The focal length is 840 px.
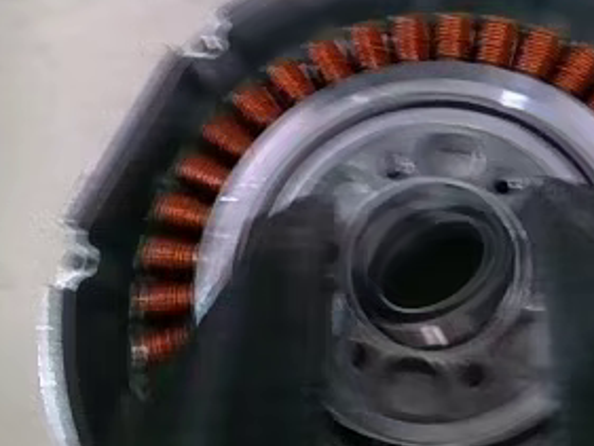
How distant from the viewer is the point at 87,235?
0.355 feet

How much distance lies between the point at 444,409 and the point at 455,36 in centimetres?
4.8

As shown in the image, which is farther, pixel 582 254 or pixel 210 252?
pixel 210 252

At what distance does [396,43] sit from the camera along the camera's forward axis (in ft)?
0.369

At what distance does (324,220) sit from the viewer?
93 mm

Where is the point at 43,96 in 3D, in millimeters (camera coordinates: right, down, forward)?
(-48, -24, 161)

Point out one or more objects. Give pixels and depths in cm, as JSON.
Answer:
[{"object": "housing", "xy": [91, 335], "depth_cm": 10.8}]

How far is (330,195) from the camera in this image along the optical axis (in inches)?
4.25

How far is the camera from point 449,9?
0.382 ft

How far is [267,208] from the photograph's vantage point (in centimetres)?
10.8

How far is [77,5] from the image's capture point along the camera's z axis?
0.167 meters

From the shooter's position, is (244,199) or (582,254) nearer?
(582,254)

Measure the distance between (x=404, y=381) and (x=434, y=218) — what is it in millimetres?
20

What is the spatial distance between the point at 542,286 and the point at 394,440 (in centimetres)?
2.8

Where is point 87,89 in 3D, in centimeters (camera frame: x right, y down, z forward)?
(-3.9, -2.5, 16.0)

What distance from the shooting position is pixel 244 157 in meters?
0.111

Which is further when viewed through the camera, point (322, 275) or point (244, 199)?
point (244, 199)

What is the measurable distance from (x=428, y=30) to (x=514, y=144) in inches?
0.80
